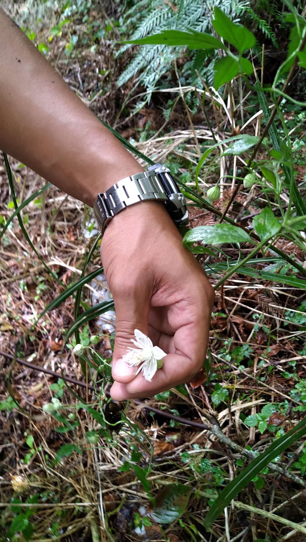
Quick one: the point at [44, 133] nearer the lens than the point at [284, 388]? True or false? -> True.
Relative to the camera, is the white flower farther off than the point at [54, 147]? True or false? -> False.
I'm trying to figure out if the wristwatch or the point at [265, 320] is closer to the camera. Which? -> The wristwatch.
